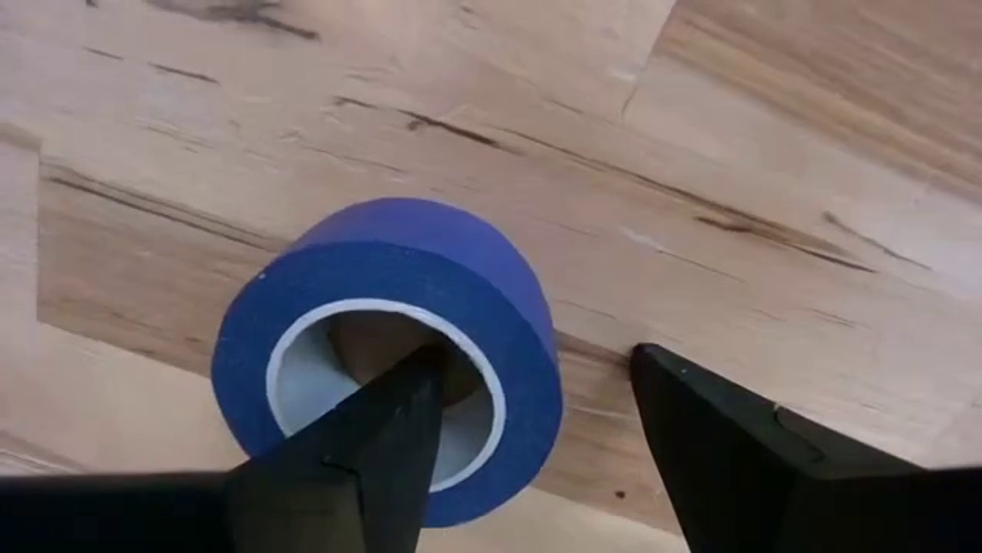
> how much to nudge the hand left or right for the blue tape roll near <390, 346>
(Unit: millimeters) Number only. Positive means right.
-34
